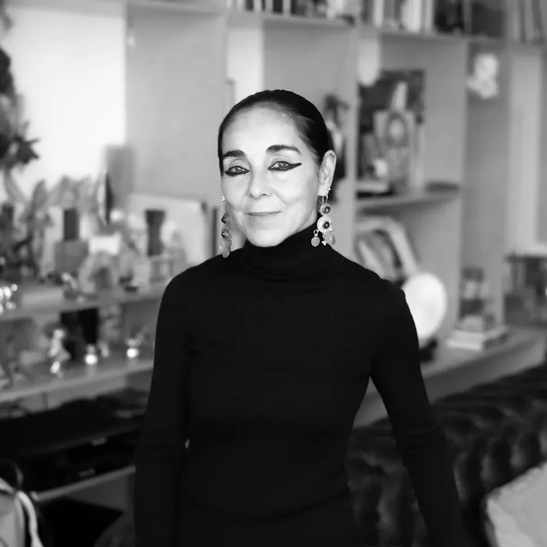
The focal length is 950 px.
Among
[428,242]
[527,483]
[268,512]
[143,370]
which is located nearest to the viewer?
[268,512]

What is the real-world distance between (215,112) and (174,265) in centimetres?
45

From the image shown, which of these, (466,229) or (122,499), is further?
(466,229)

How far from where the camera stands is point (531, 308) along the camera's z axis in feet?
13.8

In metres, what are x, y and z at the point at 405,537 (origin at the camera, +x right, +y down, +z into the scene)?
(0.29, 0.59, 2.11)

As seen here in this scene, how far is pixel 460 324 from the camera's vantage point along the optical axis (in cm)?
372

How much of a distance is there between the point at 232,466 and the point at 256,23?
2.00 m

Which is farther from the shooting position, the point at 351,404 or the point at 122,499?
the point at 122,499

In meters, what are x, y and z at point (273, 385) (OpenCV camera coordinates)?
(0.00, 0.15, 1.30)

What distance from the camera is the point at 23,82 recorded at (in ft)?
8.77

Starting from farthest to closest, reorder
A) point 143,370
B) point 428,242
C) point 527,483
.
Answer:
point 428,242 → point 143,370 → point 527,483

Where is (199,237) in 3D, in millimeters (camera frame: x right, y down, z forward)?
(-213, -103, 2729)

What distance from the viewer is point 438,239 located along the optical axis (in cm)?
376

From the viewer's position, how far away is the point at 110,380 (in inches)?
118

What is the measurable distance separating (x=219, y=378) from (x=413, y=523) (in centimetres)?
101

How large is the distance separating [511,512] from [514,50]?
2.62 m

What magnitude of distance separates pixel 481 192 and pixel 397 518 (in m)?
2.16

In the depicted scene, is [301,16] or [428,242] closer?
[301,16]

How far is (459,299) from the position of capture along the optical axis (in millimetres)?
3818

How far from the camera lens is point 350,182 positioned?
3121mm

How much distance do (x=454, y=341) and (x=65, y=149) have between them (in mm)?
1715

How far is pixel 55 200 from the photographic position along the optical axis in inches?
105

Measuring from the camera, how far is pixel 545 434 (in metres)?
2.57
